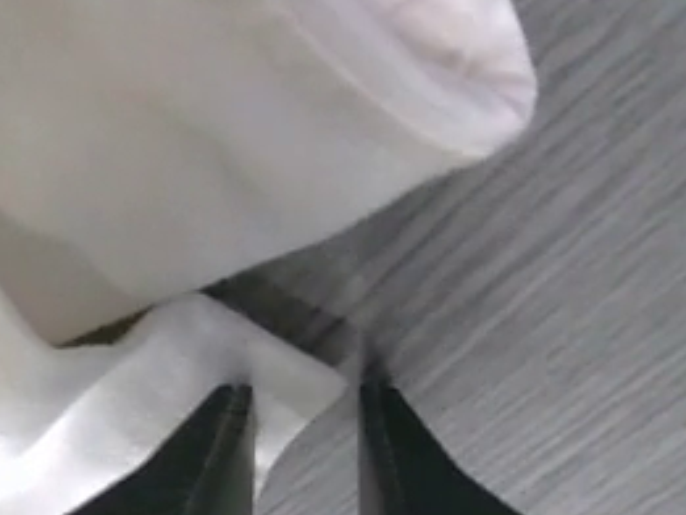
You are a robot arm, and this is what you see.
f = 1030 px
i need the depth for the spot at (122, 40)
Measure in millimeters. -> Somewhere near 105 millimeters.
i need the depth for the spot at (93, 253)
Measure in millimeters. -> Somewhere near 124 millimeters.
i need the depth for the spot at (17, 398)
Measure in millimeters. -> Somewhere near 129 millimeters.
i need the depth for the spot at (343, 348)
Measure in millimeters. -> Somewhere near 145 millimeters.
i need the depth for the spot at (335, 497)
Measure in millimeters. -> Somewhere near 162 millimeters.
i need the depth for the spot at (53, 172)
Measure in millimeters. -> Somewhere near 118 millimeters.
